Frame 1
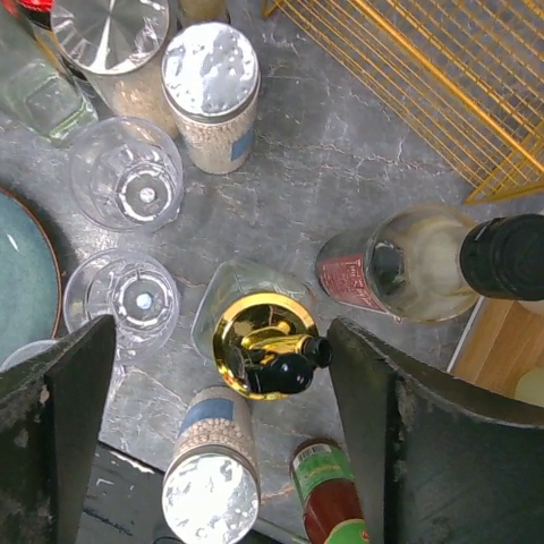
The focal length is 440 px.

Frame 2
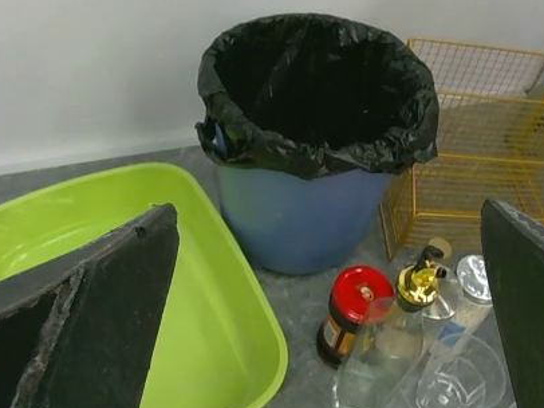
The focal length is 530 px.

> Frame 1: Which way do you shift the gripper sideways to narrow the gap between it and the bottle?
right
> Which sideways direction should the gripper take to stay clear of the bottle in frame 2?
left
